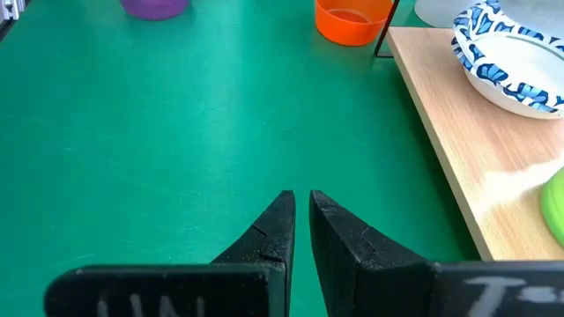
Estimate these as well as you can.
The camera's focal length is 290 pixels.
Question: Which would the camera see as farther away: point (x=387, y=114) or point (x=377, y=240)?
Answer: Point (x=387, y=114).

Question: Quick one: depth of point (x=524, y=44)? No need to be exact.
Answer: 13 inches.

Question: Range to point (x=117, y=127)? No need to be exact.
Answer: 13 inches.

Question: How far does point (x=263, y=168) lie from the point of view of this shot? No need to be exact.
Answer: 12 inches.

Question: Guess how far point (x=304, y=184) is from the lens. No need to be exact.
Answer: 12 inches.

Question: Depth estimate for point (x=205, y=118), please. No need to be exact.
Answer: 13 inches.

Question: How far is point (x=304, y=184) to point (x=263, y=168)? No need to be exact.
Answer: 2 inches.

